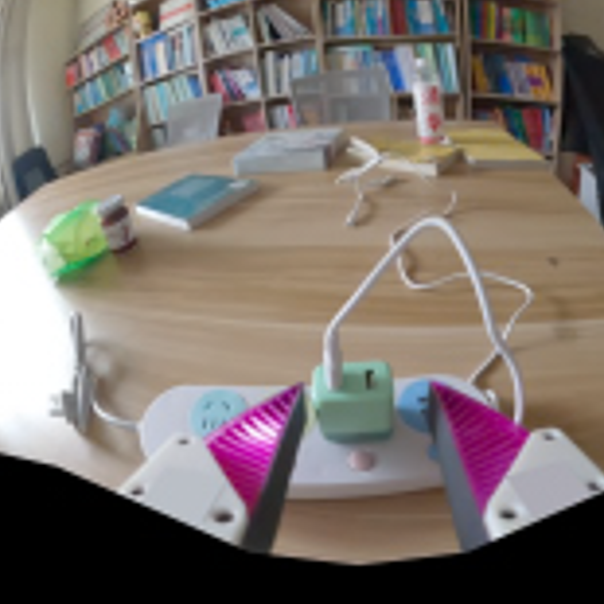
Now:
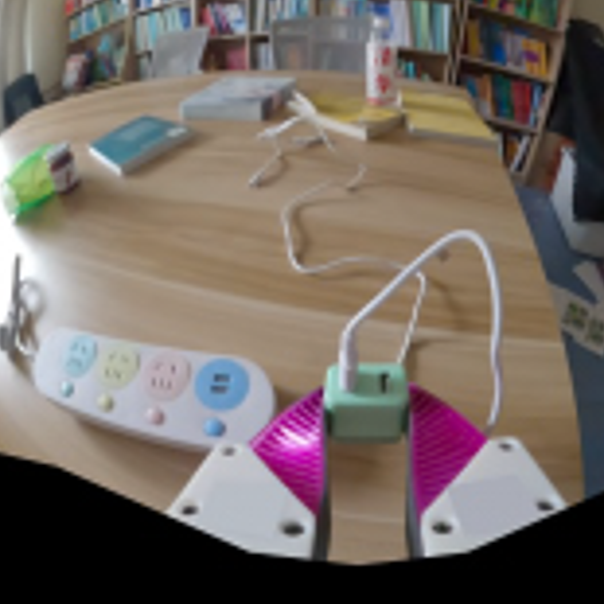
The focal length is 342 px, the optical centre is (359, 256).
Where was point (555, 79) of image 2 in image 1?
[560, 99]
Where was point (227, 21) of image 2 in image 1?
[239, 87]
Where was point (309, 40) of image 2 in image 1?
[324, 98]
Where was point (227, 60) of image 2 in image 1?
[244, 125]
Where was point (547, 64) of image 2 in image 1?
[550, 85]
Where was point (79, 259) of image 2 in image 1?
[164, 314]
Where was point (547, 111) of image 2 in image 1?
[559, 132]
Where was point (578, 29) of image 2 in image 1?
[572, 44]
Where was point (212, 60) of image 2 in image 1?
[228, 127]
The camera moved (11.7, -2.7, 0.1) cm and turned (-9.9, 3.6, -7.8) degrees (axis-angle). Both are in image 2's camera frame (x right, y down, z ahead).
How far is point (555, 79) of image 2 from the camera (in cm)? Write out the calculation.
Same point in image 1: (560, 99)
Lens distortion: too large to triangulate
Depth by eye ≈ 149.3 cm
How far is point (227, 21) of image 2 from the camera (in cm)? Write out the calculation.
Same point in image 1: (239, 87)
Lens distortion: too large to triangulate
Depth by eye ≈ 162.2 cm
